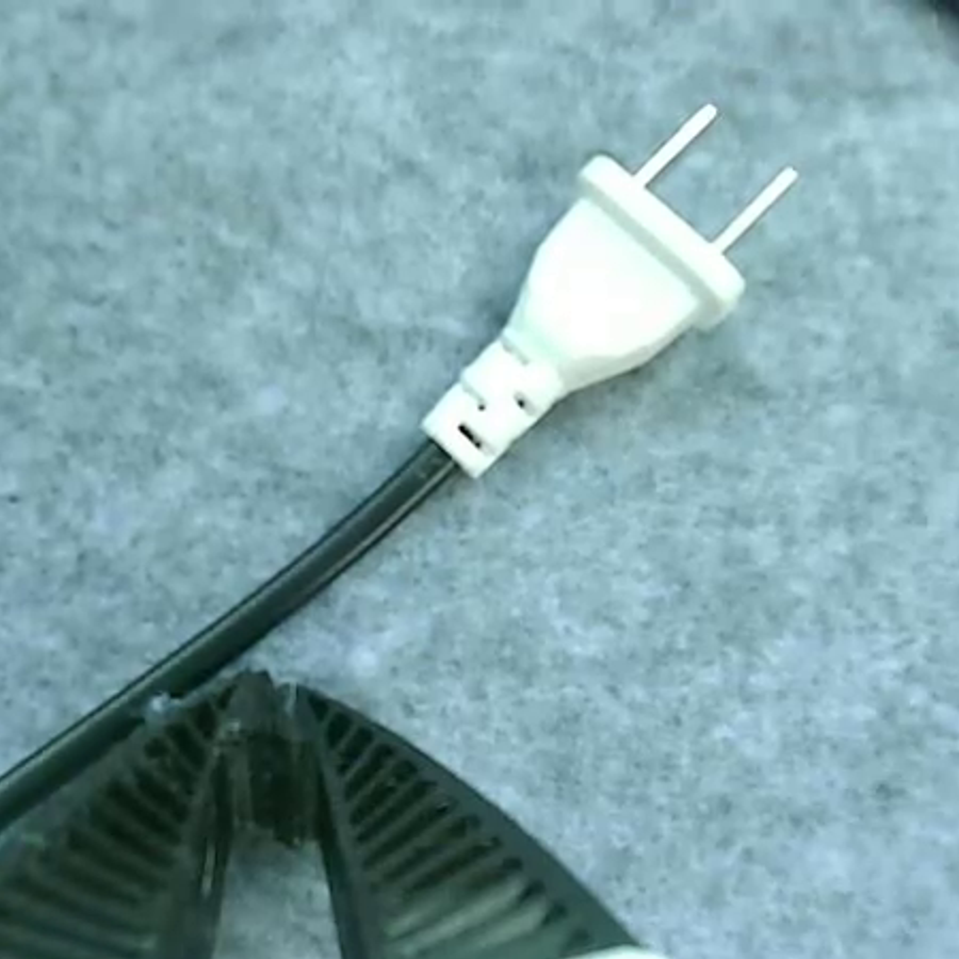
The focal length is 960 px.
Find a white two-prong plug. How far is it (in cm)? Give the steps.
Position in the image: (623, 278)
Endpoints: (535, 256), (671, 341)
Apparent span = sqrt((671 - 535)**2 + (341 - 256)**2) = 160 px
Actual span ~ 1.9 cm
Depth = focal length * actual span / apparent span = 960 * 1.9 / 160 = 11.4 cm
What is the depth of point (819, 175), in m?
0.129
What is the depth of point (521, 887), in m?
0.087
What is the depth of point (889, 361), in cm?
12.8
